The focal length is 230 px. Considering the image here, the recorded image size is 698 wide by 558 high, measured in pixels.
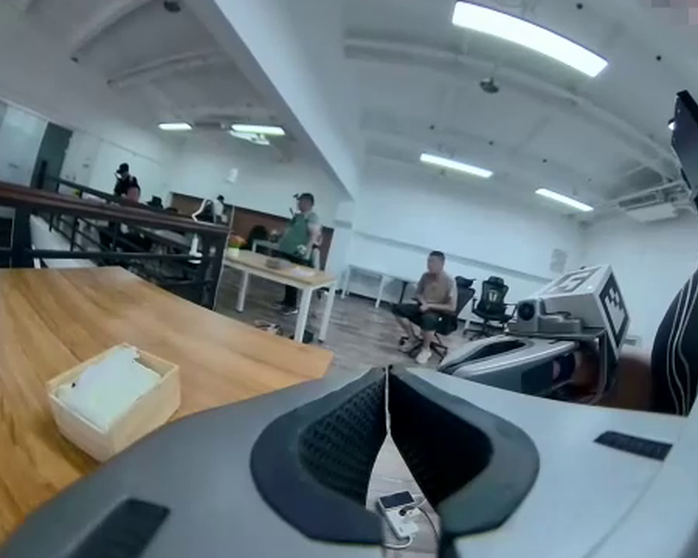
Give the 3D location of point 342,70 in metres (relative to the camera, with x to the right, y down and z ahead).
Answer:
(-0.177, -2.749, 2.444)

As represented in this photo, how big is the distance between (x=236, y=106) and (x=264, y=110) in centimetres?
66.5

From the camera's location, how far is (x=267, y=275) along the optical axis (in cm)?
196.6

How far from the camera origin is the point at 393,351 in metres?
2.929

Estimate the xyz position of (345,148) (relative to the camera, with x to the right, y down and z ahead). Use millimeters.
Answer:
(-106, -2180, 3578)

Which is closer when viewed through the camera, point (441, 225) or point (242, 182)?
point (441, 225)

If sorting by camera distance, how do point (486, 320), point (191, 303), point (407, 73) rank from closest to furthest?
point (191, 303) → point (407, 73) → point (486, 320)

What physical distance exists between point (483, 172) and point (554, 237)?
2889 millimetres

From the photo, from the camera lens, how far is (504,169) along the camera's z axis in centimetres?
385.5

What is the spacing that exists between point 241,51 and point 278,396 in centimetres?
201.5

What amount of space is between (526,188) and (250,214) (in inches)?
264.00

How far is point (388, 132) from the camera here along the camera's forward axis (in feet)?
12.490

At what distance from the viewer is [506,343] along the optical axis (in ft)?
0.580

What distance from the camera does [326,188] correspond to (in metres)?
5.278

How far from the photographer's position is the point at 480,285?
4.822 m

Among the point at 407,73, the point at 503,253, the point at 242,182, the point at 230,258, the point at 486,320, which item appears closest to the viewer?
the point at 230,258

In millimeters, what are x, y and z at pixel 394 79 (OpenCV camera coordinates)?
(573, -2806, 2593)

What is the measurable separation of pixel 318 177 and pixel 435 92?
3310 millimetres

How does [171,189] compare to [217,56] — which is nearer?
[217,56]

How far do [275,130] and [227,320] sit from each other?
4604mm

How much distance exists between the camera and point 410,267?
5066 mm

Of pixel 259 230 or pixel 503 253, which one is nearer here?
pixel 503 253

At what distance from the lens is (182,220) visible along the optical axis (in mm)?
1308
